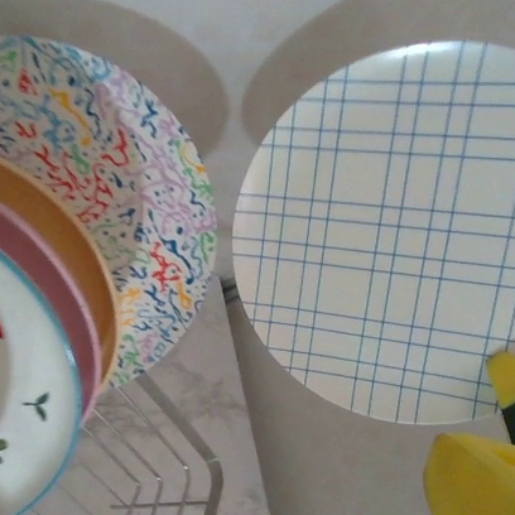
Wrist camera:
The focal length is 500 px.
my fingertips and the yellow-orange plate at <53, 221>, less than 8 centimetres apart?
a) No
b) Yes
a) No
